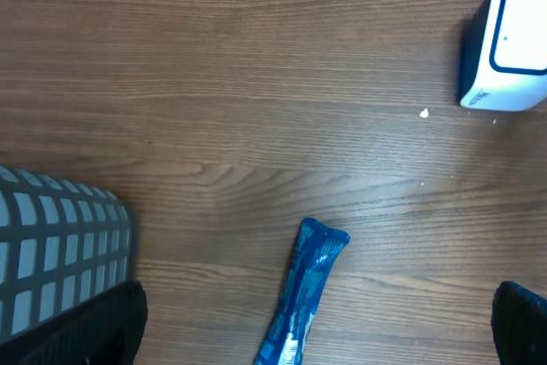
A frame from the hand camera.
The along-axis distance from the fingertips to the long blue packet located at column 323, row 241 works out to 23.8 centimetres.
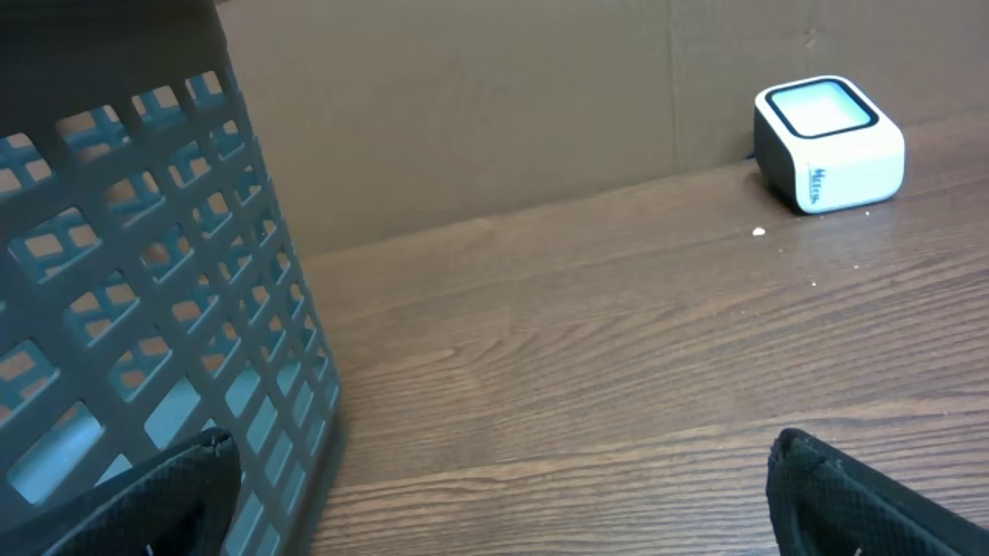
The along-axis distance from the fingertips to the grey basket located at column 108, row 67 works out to 11.1 centimetres.
